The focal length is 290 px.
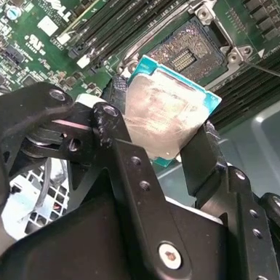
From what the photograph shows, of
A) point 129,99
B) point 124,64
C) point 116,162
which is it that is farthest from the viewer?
point 124,64

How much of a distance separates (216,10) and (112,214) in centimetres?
20.3

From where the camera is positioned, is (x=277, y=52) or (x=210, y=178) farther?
(x=277, y=52)

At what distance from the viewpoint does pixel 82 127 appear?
4.31 inches

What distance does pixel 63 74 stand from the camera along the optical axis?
0.259 m

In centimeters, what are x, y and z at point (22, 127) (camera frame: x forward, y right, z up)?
(8.5, -3.5, 0.4)

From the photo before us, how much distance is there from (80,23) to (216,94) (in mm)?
133

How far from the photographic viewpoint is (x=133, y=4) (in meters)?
0.220

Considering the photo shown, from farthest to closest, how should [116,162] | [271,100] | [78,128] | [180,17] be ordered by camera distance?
[271,100] > [180,17] > [78,128] > [116,162]

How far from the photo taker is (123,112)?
0.443 ft

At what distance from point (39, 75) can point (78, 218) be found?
0.219 m

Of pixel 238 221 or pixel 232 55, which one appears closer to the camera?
pixel 238 221

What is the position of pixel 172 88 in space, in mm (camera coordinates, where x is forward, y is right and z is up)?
(135, 15, 24)

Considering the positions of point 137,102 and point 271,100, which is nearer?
point 137,102

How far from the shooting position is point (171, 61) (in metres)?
0.247

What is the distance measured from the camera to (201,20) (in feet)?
0.743

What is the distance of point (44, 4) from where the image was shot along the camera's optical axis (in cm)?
22.3

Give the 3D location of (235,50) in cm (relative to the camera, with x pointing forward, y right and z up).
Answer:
(23.8, 8.0, 7.5)

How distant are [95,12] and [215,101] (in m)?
0.133

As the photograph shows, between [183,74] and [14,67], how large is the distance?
151 millimetres

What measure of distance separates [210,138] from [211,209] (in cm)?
4.0

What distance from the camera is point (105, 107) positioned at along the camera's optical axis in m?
0.117

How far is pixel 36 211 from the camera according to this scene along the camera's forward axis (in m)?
0.303
